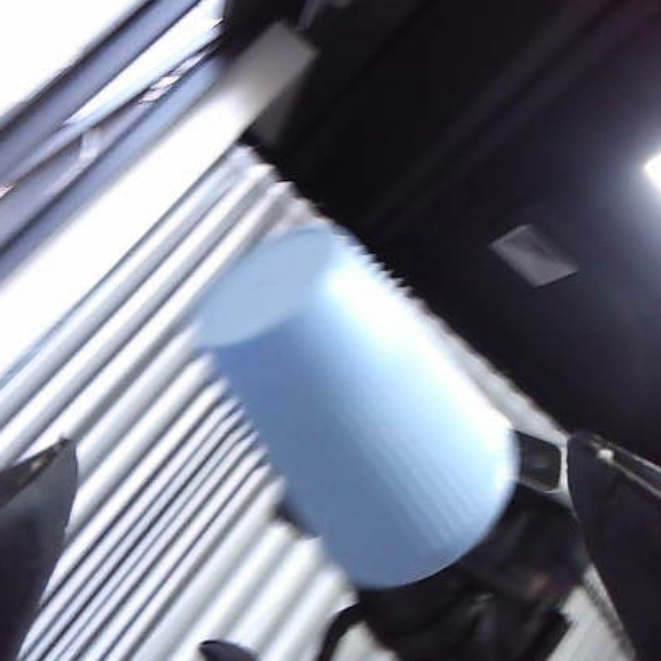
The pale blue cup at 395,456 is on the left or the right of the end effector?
right
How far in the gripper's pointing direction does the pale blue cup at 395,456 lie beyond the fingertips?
about 8.5 cm
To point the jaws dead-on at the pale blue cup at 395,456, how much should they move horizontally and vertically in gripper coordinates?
2.3 cm to the right / 5.2 cm down
